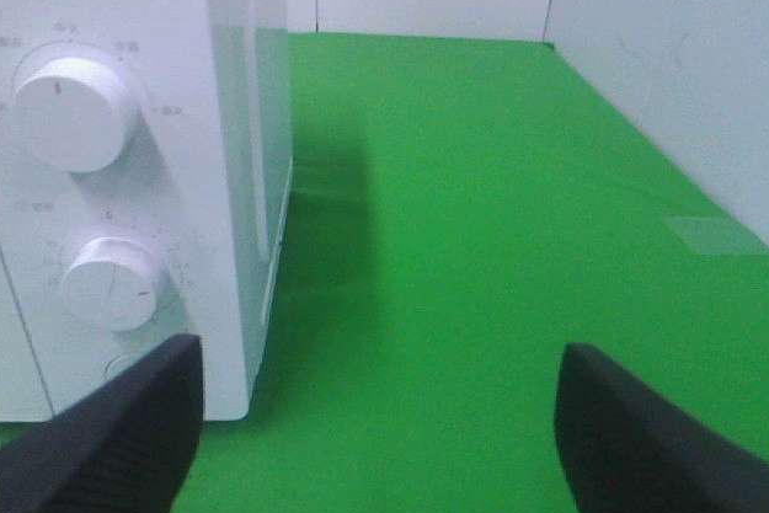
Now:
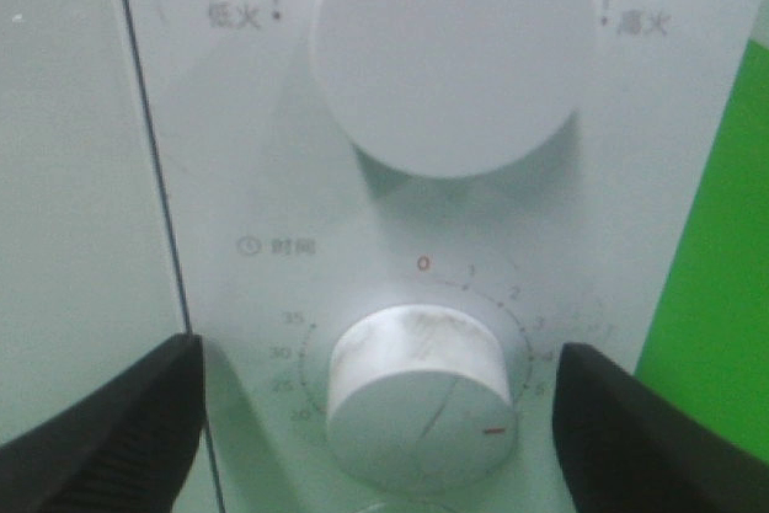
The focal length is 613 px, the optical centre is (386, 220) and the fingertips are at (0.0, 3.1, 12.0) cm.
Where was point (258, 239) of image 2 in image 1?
[25, 203]
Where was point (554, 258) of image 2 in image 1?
[173, 213]
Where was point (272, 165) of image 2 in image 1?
[27, 166]
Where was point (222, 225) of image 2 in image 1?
[7, 196]
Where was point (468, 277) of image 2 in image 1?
[133, 222]
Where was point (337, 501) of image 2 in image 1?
[88, 334]
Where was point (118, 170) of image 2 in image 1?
out of view
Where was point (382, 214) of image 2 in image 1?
[81, 191]
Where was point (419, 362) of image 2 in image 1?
[99, 258]
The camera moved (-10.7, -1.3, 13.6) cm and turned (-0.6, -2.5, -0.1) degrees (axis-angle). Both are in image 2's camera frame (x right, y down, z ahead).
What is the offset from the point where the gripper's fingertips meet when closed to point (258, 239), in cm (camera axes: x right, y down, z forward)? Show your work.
Same point in image 1: (25, 203)
Lens distortion: small
Without the rotation = (25, 203) rotated by (0.6, 2.5, 0.1) degrees = (60, 196)
Disparity in x = 60 - 258 = -198 px
Pixels from centre = 60 - 386 = -326 px
Depth = (focal length * move right - pixels from centre * move ahead) / disparity = (613 * (-10.7) - (-326) * 13.6) / (-198) = (-6559.1 - (-4433.6)) / (-198) = -2125.5 / (-198) = 10.7 cm
Right of the camera = (x - centre x) * depth / focal length = (258 - 386) * 10.7 / 613 = -2.2 cm
Down from the camera = (y - centre y) * depth / focal length = (239 - 220) * 10.7 / 613 = 0.3 cm
From the fingertips = (right, down, depth) - fingertips = (-2.2, 0.3, 10.7) - (0.0, 3.1, 12.0) = (-2.2, -2.8, -1.3) cm
If I closed now, would that point be between the fingertips? no
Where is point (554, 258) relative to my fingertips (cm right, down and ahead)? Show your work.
Same point in image 1: (173, 213)
Lens distortion: small
Without the rotation = (173, 213) rotated by (0.6, 2.5, 0.1) degrees = (203, 206)
Disparity in x = 203 - 554 = -351 px
Pixels from centre = 203 - 386 = -183 px
Depth = (focal length * move right - pixels from centre * move ahead) / disparity = (613 * (-10.7) - (-183) * 13.6) / (-351) = (-6559.1 - (-2488.8)) / (-351) = -4070.3 / (-351) = 11.6 cm
Right of the camera = (x - centre x) * depth / focal length = (554 - 386) * 11.6 / 613 = 3.2 cm
Down from the camera = (y - centre y) * depth / focal length = (258 - 220) * 11.6 / 613 = 0.7 cm
From the fingertips = (right, down, depth) - fingertips = (3.2, 0.7, 11.6) - (0.0, 3.1, 12.0) = (3.2, -2.4, -0.4) cm
If I closed now, would that point be between the fingertips? no
